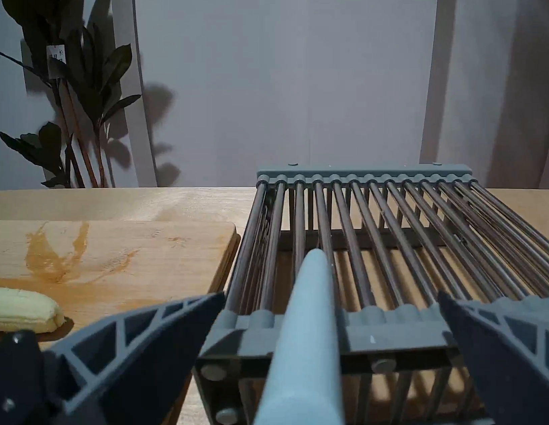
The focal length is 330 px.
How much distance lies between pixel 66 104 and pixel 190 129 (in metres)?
0.546

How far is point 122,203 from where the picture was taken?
0.478m

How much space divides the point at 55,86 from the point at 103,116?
226 mm

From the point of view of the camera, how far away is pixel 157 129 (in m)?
1.660

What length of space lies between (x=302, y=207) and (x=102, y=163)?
1.540 metres

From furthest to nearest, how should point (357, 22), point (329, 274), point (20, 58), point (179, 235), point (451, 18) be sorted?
point (20, 58)
point (451, 18)
point (357, 22)
point (179, 235)
point (329, 274)

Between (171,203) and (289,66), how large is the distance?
1208mm

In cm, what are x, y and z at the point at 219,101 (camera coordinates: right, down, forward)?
(-26.9, -52.5, 156.8)

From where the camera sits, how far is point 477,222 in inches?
8.46

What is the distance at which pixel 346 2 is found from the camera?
3.821 feet

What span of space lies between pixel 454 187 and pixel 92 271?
339 mm

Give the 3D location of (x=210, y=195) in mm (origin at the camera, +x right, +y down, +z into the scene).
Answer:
(-95, -24, 491)

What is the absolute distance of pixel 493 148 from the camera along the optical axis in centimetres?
150.7

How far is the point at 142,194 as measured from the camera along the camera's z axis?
1.661ft

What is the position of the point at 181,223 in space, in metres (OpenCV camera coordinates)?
(-0.105, 0.012, 0.379)

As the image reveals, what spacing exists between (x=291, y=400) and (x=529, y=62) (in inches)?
75.01

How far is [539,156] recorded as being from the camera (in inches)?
58.54

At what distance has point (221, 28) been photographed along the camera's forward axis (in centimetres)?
143.0

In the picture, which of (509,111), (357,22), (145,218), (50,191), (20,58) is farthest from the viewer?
(20,58)

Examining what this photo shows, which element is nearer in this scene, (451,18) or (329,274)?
(329,274)

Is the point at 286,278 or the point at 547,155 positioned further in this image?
the point at 547,155

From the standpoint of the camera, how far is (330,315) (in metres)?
0.096
